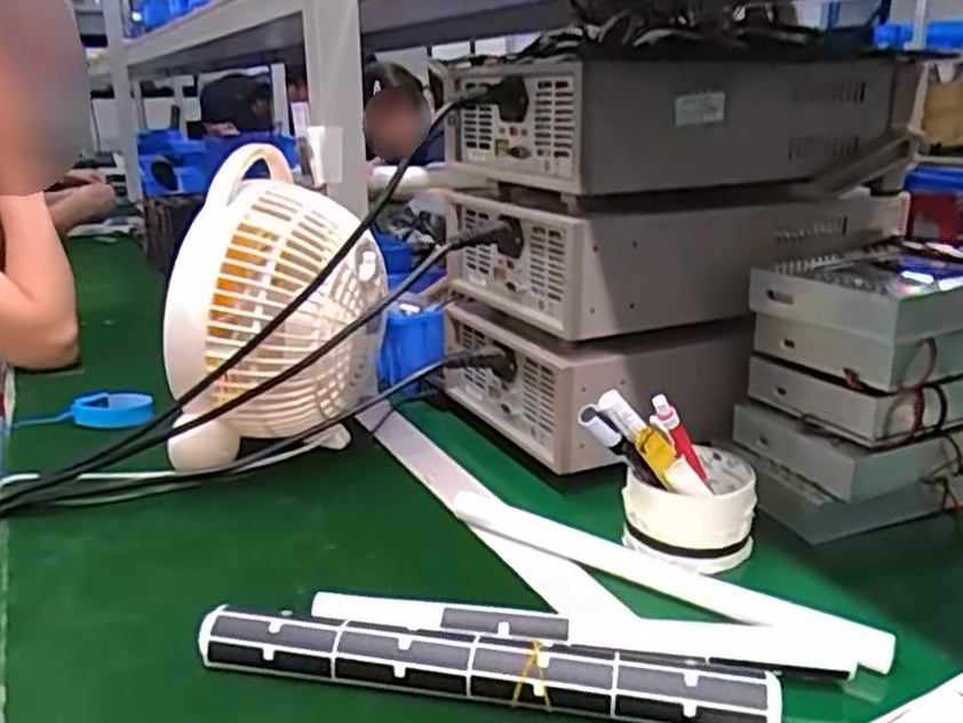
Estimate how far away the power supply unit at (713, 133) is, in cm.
72.7
